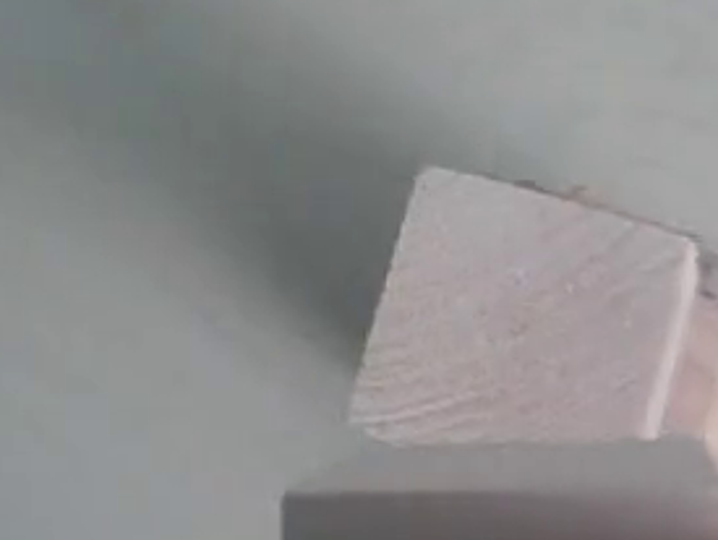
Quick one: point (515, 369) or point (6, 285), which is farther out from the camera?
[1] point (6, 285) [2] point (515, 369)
[1]
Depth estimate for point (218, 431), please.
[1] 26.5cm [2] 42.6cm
[2]
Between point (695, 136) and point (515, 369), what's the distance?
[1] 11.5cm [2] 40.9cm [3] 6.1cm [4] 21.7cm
[4]
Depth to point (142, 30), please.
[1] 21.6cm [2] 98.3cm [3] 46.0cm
[3]
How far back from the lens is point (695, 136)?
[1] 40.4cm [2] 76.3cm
[1]
